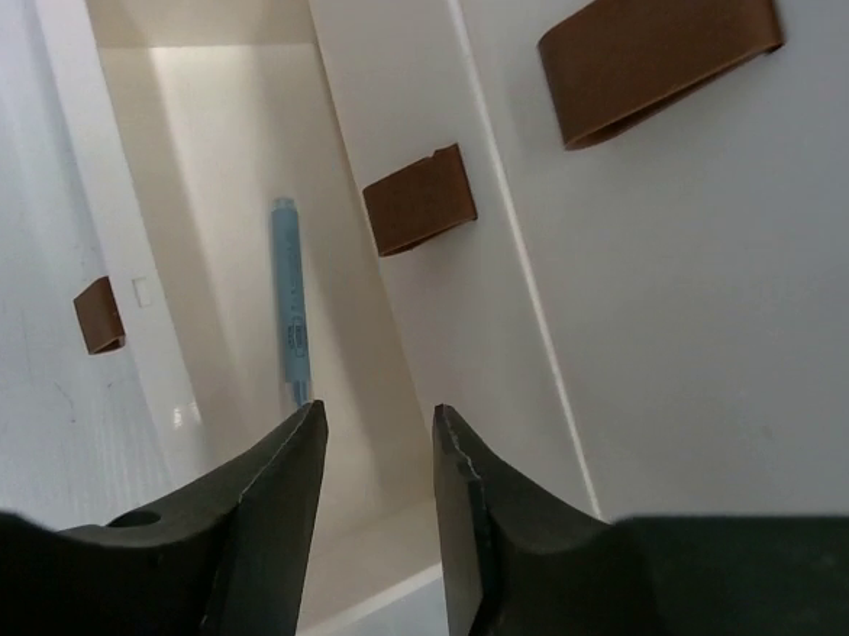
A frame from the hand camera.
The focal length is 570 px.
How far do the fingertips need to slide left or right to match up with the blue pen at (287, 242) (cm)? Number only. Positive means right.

-4.6

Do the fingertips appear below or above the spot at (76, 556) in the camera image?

above

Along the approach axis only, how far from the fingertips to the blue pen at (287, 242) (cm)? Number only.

12.0

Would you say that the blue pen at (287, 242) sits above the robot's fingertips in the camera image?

yes

